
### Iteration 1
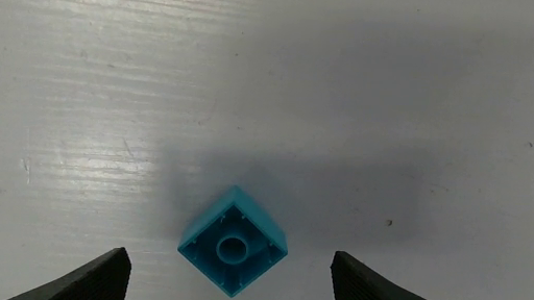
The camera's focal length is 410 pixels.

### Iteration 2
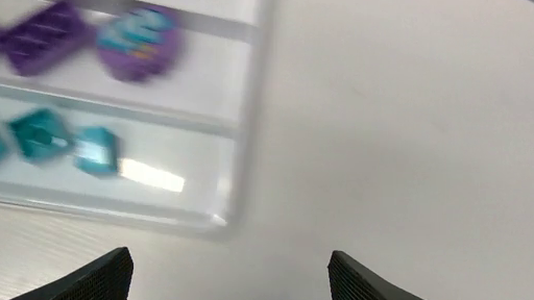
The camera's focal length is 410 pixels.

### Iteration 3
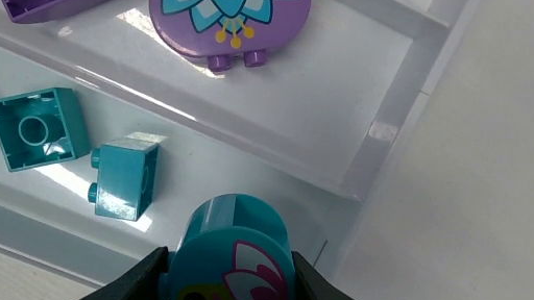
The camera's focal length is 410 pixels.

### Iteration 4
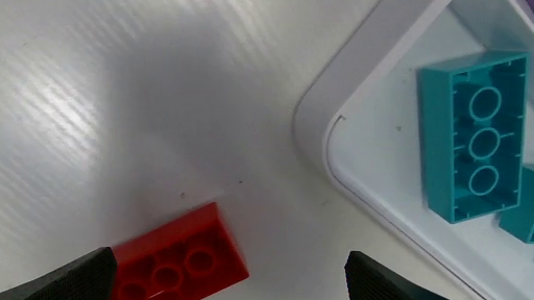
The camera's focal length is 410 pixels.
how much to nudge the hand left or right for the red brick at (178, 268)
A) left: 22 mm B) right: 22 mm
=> A
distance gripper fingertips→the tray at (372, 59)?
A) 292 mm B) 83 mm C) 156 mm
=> B
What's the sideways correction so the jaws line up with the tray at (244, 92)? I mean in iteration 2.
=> right: 3 mm
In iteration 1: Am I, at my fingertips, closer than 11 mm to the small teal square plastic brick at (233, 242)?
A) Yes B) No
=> B
